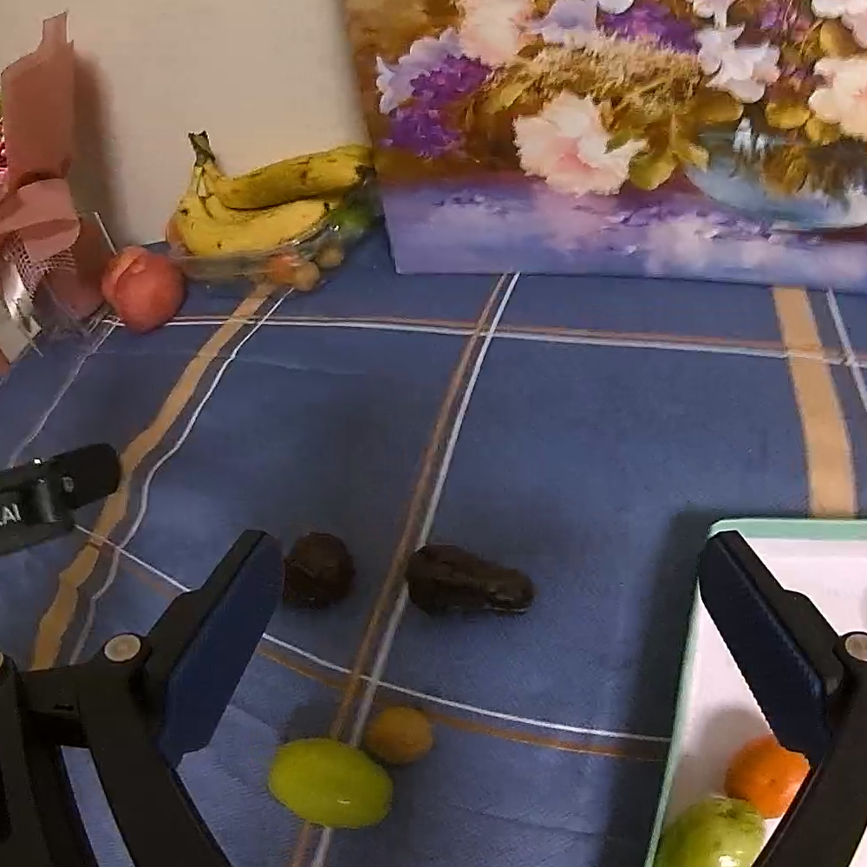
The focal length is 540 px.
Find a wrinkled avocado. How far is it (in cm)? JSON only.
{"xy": [448, 580], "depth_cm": 20.8}
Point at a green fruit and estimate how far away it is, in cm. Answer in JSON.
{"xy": [328, 784], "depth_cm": 15.2}
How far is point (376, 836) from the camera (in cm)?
15.9
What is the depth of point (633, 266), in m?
0.36
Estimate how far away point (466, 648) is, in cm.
21.4
